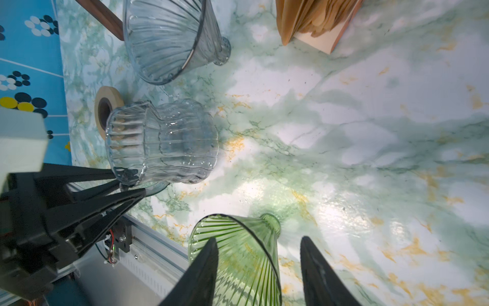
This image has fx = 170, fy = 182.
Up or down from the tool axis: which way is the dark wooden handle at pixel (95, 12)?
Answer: up
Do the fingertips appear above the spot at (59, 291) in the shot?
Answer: yes
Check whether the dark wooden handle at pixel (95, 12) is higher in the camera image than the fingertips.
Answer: yes
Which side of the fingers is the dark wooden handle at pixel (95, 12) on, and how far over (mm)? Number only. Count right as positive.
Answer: -215
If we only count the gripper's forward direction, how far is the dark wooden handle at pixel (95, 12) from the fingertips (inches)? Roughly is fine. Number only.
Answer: 9
